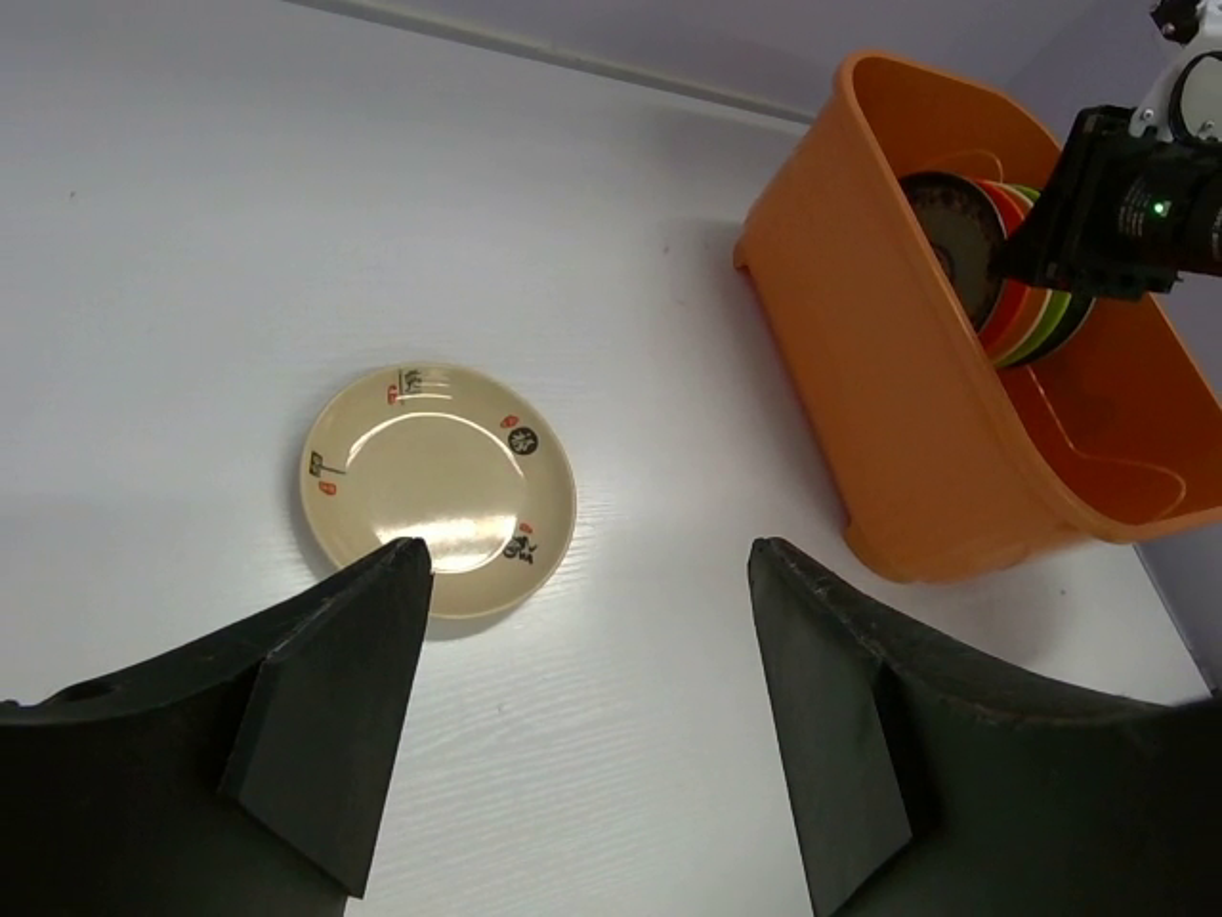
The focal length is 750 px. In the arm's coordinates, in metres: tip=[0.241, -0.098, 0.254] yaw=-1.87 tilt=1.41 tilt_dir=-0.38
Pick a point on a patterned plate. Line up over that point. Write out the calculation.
Patterned plate: at (426, 449)
Where the gripper would land: (370, 737)
Error right in the image ~ 0.007 m
Error up in the image ~ 0.151 m
Image right, in the arm's axes = (cos(yaw), sin(yaw)) = (cos(-1.87), sin(-1.87)) = (-0.295, -0.956)
Image up, in the arm's axes = (-sin(yaw), cos(yaw)) = (0.956, -0.295)
Move = error right * image right + error up * image up = 0.007 * (-0.295, -0.956) + 0.151 * (0.956, -0.295) = (0.142, -0.051) m
New position = tip + move = (0.241, -0.098) + (0.142, -0.051) = (0.383, -0.149) m
Distance to move = sqrt(0.142**2 + (-0.051)**2) = 0.151 m
Already lined up (within 0.02 m)? 0.151 >= 0.02, so no
